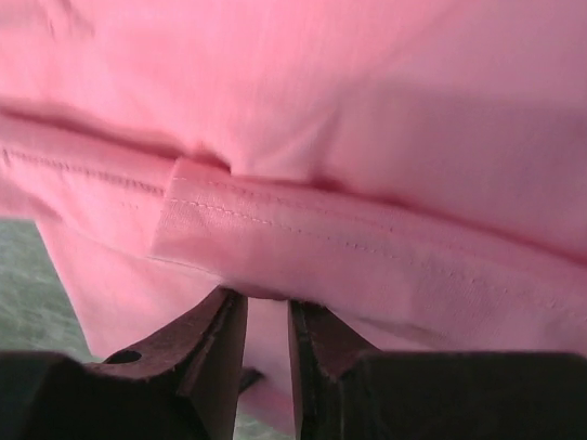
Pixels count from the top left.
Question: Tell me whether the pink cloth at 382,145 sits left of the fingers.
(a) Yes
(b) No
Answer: (b) No

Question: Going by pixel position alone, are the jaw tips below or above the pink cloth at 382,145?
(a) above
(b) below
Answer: (b) below

